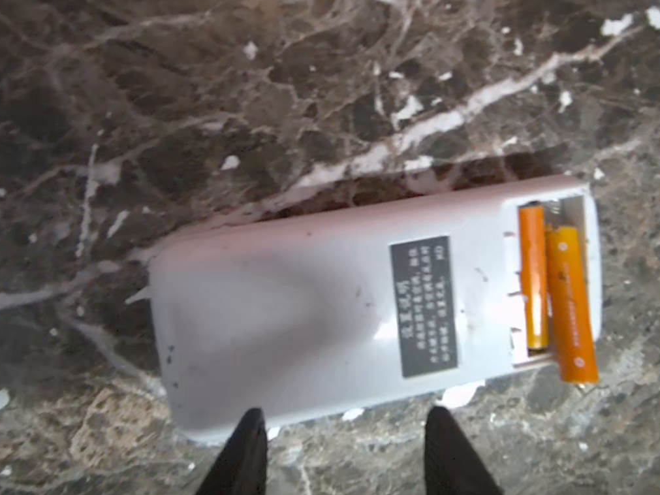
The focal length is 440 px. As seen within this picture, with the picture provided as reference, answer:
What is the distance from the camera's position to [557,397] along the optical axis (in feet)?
0.537

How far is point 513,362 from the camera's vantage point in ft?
0.446

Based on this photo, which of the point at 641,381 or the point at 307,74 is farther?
the point at 641,381

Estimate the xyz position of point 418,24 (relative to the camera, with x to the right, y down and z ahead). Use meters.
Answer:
(0.027, -0.064, 0.127)

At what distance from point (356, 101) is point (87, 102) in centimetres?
7.6

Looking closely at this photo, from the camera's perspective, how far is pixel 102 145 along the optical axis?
0.405ft

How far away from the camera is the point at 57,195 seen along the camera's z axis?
0.125m

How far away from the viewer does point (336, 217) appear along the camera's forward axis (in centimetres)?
12.3

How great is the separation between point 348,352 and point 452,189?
0.058m

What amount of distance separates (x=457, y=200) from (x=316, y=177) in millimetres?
43

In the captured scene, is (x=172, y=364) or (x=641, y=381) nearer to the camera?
(x=172, y=364)

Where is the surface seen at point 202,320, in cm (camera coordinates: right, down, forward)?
(-3.3, 1.7, 12.1)

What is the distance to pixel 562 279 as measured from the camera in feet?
0.433

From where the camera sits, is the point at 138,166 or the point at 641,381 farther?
the point at 641,381

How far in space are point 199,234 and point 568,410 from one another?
14.1 cm

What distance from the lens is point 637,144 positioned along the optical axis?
146 mm

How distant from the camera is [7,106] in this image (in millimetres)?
118

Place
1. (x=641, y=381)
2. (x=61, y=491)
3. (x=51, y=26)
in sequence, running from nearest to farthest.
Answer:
(x=51, y=26) → (x=61, y=491) → (x=641, y=381)

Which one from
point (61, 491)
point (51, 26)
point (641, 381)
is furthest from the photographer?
point (641, 381)

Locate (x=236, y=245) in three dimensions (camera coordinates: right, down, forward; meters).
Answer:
(-0.025, -0.001, 0.120)

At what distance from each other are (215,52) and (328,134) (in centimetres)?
4.0

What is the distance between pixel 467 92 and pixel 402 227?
4.8 centimetres

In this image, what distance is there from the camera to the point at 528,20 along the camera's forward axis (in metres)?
0.131
